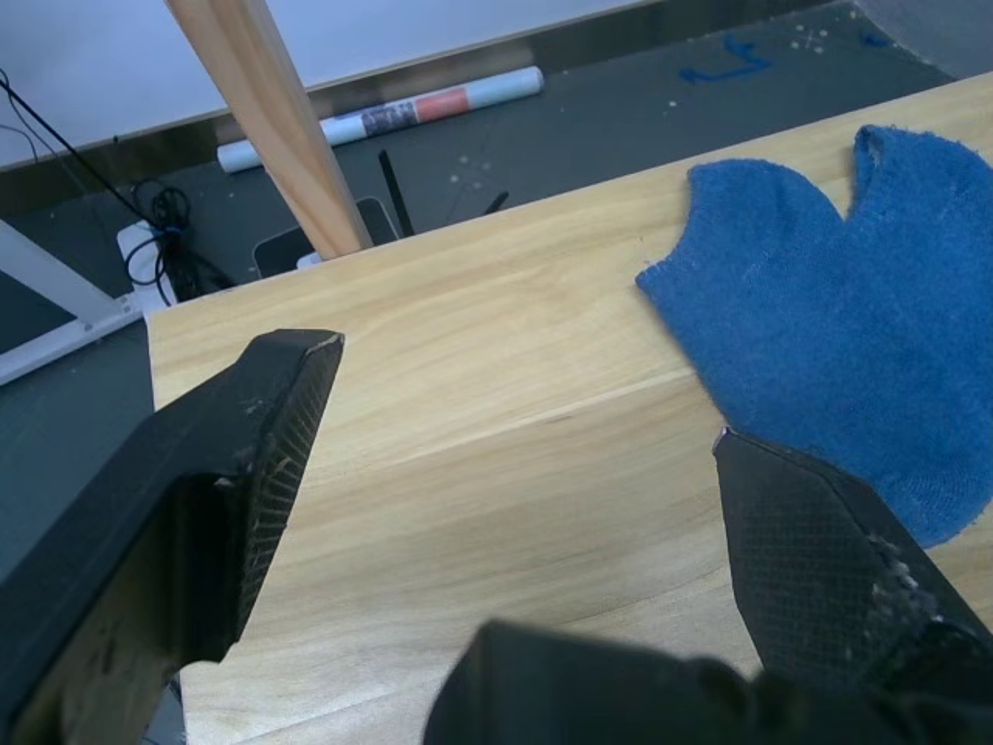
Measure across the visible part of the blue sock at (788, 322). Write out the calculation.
Actual size ≈ 15.1 cm
Edge pixels: (692, 199), (953, 535)
Size in pixels = √((953 − 692)² + (535 − 199)²) = 425 px
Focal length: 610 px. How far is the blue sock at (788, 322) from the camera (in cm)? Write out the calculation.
Depth = focal length × actual size / size in pixels = 610 × 15.1 / 425 = 21.7 cm
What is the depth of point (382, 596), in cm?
22.2
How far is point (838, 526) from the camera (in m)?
0.073
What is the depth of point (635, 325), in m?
0.250
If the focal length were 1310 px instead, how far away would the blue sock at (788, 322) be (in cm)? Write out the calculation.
Depth = focal length × actual size / size in pixels = 1310 × 15.1 / 425 = 46.5 cm
